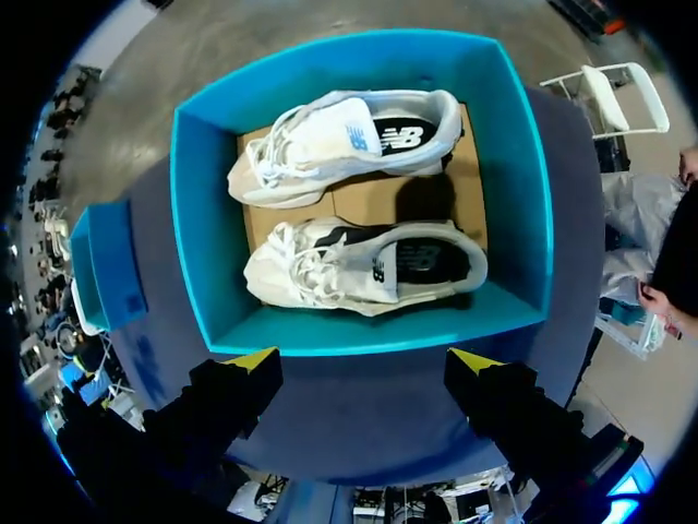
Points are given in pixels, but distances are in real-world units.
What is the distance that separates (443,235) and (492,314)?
0.10 m

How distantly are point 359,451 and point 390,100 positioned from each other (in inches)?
25.94

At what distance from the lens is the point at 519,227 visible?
20.7 centimetres

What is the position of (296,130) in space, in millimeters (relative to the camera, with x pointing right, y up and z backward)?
(-69, 140, -195)

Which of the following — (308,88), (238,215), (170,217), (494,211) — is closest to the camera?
(308,88)

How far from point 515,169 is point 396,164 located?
13.2 cm

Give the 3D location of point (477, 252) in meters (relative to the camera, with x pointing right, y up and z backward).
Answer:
(0.097, 0.014, -0.182)

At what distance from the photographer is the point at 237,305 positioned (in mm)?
278

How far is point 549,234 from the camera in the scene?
0.525ft

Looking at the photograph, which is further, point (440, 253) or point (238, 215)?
point (238, 215)

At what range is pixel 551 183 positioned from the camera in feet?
0.88

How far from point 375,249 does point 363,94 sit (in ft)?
0.54

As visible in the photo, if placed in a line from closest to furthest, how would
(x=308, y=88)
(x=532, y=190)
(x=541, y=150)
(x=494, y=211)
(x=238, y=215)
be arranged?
(x=541, y=150)
(x=532, y=190)
(x=308, y=88)
(x=494, y=211)
(x=238, y=215)

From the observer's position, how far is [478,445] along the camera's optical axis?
0.40 m

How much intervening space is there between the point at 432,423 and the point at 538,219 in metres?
0.42

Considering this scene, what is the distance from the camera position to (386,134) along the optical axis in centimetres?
23.4

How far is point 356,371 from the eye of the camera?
1.187ft

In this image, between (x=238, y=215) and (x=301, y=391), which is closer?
(x=238, y=215)

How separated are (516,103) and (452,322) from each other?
0.23 metres

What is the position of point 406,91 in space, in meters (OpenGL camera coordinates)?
(0.045, 0.191, -0.190)

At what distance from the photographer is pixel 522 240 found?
0.20 meters

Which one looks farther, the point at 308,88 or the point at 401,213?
the point at 401,213

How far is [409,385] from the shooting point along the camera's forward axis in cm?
36.1
